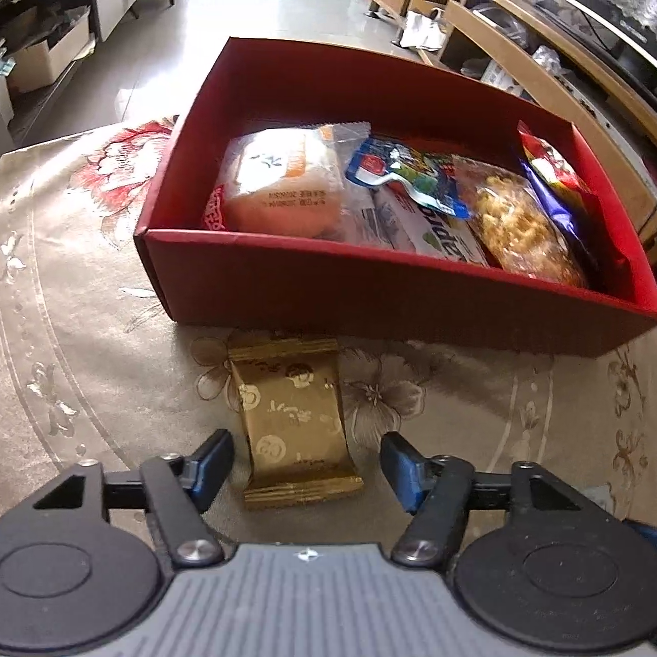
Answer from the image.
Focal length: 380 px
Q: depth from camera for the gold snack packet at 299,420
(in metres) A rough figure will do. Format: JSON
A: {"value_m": 0.15}
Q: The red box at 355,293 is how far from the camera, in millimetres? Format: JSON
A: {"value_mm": 141}
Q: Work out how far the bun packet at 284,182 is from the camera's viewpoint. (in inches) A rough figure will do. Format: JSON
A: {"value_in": 5}
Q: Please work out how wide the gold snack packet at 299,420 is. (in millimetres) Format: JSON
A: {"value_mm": 41}
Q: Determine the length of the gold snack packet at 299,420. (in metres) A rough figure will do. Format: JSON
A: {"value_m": 0.07}
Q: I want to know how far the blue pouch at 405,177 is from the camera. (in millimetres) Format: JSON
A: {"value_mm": 173}
